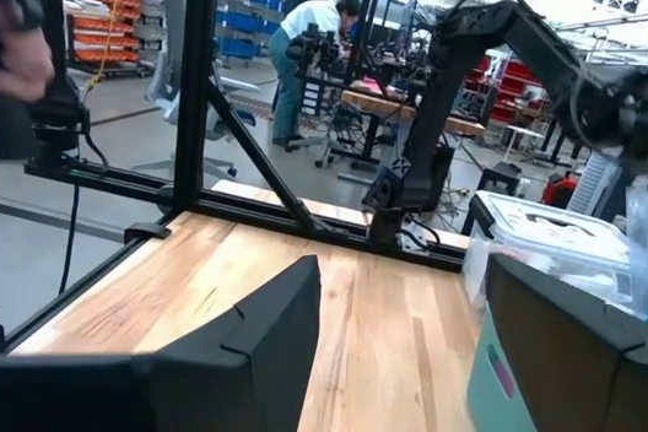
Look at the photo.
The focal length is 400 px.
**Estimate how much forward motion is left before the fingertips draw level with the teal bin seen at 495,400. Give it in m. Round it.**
To be level with the teal bin seen at 495,400, the gripper must still advance 0.19 m.

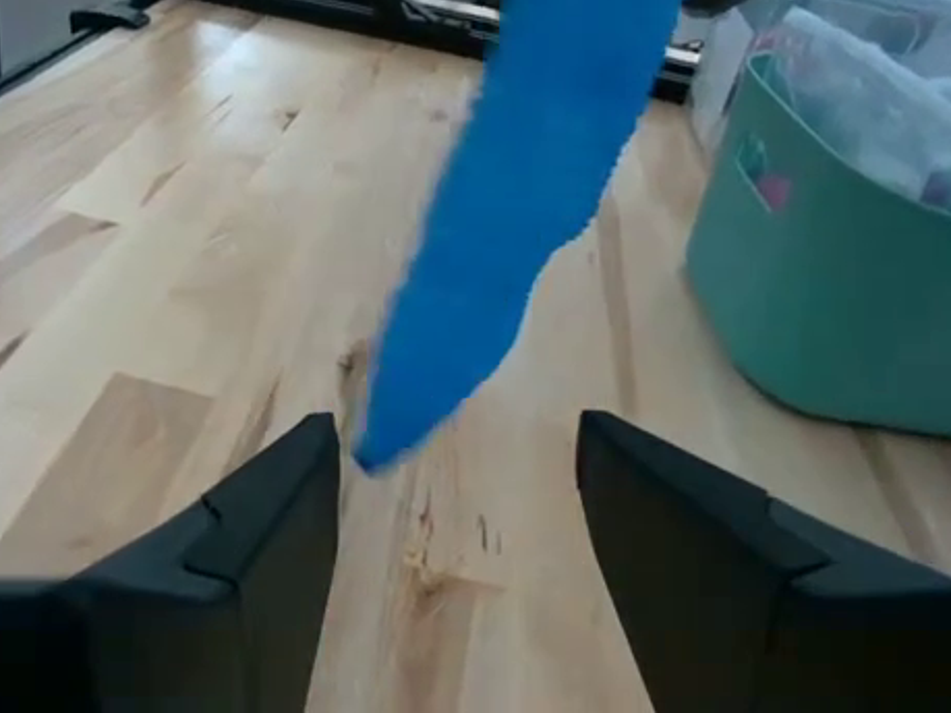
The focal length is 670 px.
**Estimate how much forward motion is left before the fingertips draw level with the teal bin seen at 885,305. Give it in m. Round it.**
To be level with the teal bin seen at 885,305, the gripper must still advance 0.17 m.

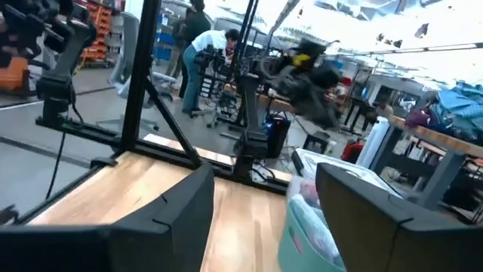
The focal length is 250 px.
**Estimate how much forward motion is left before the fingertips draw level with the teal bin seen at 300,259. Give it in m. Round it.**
To be level with the teal bin seen at 300,259, the gripper must still advance 0.21 m.

